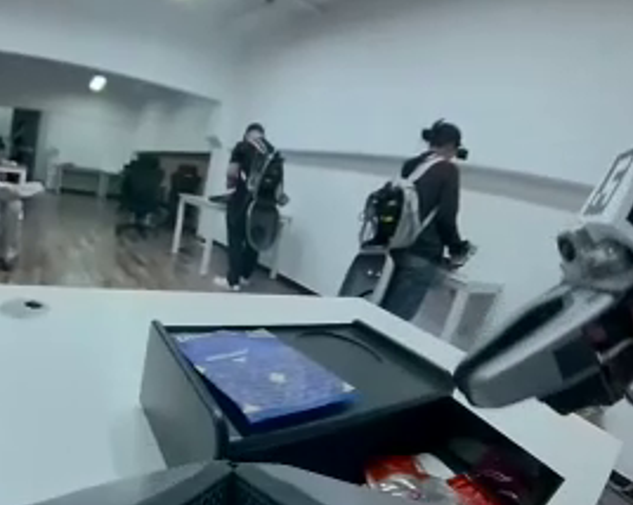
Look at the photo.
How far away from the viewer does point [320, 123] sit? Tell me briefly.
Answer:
Point [320, 123] sits about 347.8 cm away.
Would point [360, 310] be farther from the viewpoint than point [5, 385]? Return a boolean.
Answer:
True
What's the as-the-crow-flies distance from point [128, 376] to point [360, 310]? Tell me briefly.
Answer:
~52.9 cm
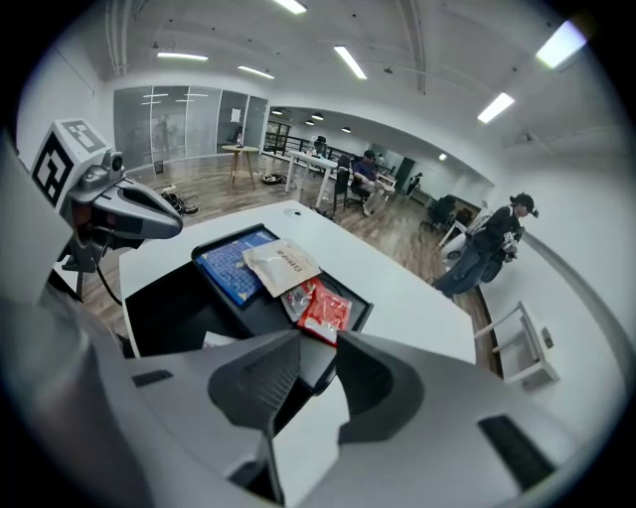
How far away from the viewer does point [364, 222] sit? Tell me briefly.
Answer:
Point [364, 222] sits about 257.7 cm away.
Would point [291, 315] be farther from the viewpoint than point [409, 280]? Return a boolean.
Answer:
False
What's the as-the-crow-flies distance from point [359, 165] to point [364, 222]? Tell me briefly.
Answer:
~112.6 cm
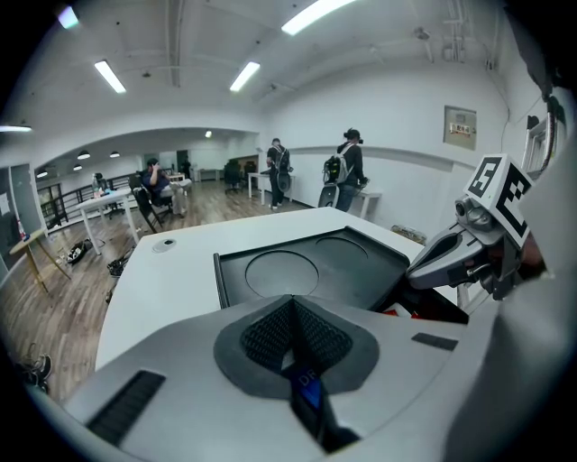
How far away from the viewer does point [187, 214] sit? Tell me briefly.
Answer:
Point [187, 214] sits about 238.6 cm away.
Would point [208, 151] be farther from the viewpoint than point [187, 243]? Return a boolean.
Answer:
True
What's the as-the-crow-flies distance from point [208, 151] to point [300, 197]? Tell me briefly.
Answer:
~395.1 cm
